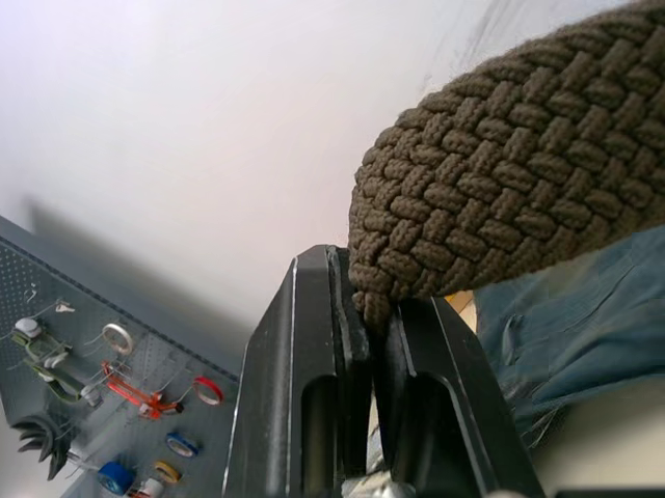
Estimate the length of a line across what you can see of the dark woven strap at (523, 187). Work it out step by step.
Real span ≈ 3.5 cm
Edges: (479, 68), (551, 263)
Span in the image = √((551 - 479)² + (263 - 68)²) = 208 px
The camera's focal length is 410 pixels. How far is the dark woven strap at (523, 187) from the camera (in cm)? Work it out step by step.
Distance = focal length × real span / span in the image = 410 × 3.5 / 208 = 6.9 cm
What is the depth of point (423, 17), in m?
0.54
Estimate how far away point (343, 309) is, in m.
0.07
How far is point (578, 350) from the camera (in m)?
0.31
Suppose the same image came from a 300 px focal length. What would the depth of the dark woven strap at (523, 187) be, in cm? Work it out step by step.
Distance = focal length × real span / span in the image = 300 × 3.5 / 208 = 5.0 cm
